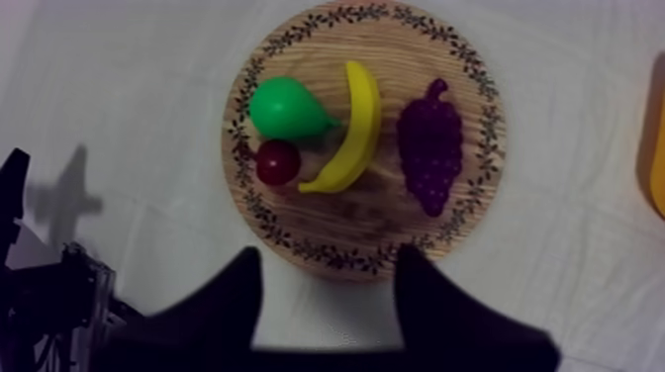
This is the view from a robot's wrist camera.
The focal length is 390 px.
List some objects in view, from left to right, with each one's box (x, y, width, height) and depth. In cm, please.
round wooden plate: [222, 1, 284, 280], 39.4 cm
green toy pear: [249, 76, 90, 64], 36.0 cm
red cherry: [255, 140, 46, 46], 37.7 cm
yellow object: [299, 61, 82, 132], 36.8 cm
purple grape bunch: [397, 78, 66, 139], 34.5 cm

